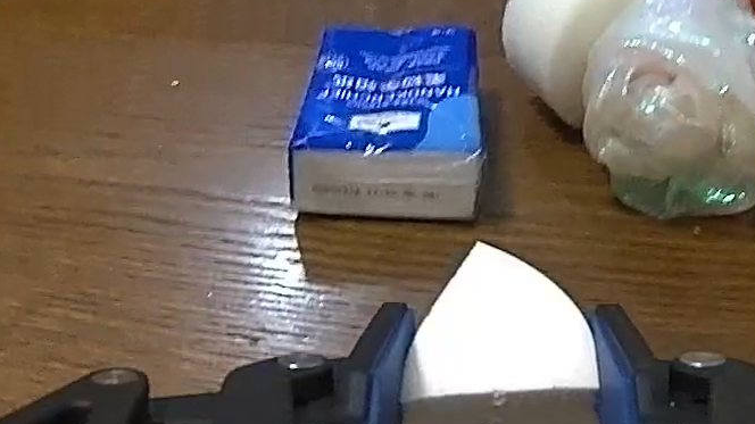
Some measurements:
Q: The white foam roll seen at (578, 17) gets reached by a sideways scan starting at the image centre if the scan goes which way, right or left?
A: Right
Q: If the white foam roll seen at (578, 17) is dragged toward the blue tissue pack seen at (390, 119), which side of the white foam roll seen at (578, 17) leads, right or left?
A: Left
